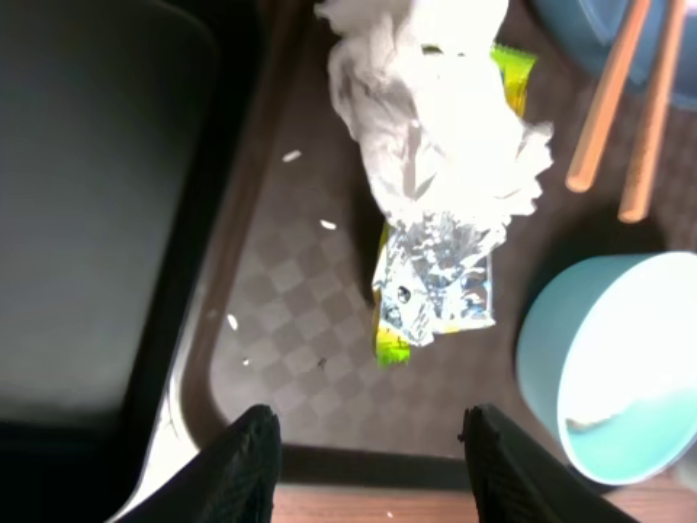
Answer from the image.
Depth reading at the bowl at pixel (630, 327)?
That's 0.265 m.
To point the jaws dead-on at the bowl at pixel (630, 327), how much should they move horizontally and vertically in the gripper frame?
You'd move 0.149 m right and 0.077 m down.
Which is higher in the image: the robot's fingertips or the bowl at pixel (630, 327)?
In the image, the bowl at pixel (630, 327) appears higher than the robot's fingertips.
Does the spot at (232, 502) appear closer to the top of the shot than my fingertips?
No.
